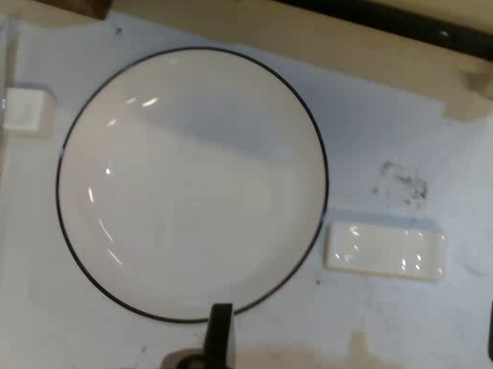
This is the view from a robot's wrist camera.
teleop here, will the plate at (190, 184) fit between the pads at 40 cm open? yes
